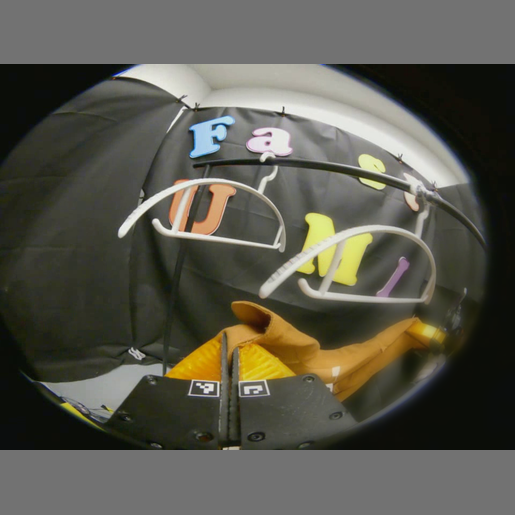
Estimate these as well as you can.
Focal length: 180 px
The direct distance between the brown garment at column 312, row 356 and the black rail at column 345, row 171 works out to 25.3 cm.
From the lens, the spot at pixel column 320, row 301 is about 67.9 cm away.
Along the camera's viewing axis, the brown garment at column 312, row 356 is 14.2 cm out.
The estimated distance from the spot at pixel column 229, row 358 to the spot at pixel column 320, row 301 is 66.7 cm.
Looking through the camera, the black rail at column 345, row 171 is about 18.2 cm away.
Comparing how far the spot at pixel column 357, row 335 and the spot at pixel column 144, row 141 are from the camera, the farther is the spot at pixel column 357, row 335.
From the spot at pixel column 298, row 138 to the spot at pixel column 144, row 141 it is 73.2 cm.
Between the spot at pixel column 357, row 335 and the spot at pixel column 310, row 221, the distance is 69.3 cm.
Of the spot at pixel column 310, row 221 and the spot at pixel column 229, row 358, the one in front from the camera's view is the spot at pixel column 229, row 358.
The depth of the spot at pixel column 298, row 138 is 62.7 cm.
